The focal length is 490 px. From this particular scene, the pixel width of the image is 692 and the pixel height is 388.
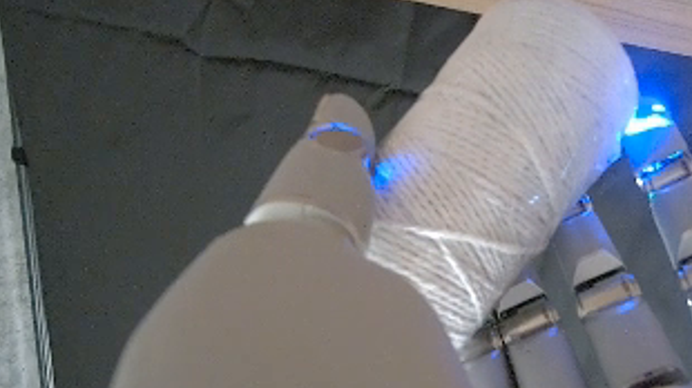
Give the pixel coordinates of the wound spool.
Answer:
(503, 154)

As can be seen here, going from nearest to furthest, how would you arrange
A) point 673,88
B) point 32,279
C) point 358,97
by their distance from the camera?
point 673,88 → point 358,97 → point 32,279

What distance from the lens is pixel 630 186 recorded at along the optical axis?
488 millimetres

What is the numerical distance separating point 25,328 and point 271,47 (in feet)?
2.476

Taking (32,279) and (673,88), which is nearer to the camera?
(673,88)

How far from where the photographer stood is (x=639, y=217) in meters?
0.486

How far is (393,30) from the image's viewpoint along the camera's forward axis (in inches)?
23.40

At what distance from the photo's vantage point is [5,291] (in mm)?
1009

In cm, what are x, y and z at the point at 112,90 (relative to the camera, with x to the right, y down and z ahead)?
(-32.5, -12.6, 83.2)

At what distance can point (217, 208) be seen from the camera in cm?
77.1

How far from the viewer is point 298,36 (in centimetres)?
65.8

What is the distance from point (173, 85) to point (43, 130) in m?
0.292

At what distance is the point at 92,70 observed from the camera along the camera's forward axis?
0.843m

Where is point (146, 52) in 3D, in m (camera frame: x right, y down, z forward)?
(-0.261, -0.167, 0.786)

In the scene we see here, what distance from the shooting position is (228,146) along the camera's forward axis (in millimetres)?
742

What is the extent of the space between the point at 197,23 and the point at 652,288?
2.096ft

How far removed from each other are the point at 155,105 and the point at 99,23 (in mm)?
127
